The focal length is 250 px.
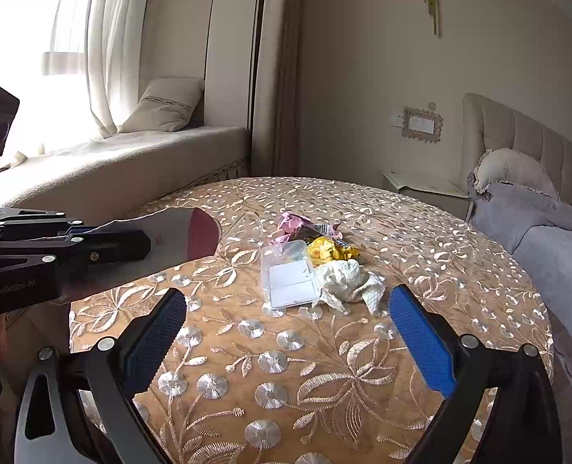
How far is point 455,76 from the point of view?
1.086m

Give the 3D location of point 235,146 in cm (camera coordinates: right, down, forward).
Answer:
(-20.5, -33.9, 95.9)

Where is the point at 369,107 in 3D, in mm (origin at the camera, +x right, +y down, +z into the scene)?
(497, -734, 1311)

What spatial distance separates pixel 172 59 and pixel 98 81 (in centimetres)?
43.7

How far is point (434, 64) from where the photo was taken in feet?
3.588

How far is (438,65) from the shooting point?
1089 mm

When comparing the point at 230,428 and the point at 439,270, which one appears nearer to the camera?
the point at 230,428

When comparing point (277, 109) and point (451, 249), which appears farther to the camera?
point (277, 109)

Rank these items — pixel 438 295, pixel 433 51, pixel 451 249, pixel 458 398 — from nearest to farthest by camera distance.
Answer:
1. pixel 458 398
2. pixel 438 295
3. pixel 451 249
4. pixel 433 51

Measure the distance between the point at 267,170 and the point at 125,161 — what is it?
711 millimetres

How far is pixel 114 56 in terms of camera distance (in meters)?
0.830

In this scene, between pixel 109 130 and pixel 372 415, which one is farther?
pixel 109 130

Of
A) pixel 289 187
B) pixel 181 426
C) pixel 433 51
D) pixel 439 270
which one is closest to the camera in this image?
pixel 181 426

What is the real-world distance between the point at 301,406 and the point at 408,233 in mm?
374

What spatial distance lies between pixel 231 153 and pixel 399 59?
1161 mm

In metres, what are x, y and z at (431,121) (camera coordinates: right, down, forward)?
(0.894, -0.672, 1.262)

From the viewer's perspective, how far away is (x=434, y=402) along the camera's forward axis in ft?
0.469

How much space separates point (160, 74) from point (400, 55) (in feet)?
4.585

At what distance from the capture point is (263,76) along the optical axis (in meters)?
0.910

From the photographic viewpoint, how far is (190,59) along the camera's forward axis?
1.013m

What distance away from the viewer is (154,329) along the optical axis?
0.079m

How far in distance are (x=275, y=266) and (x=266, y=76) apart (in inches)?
36.26

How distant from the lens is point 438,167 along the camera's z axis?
1367 mm
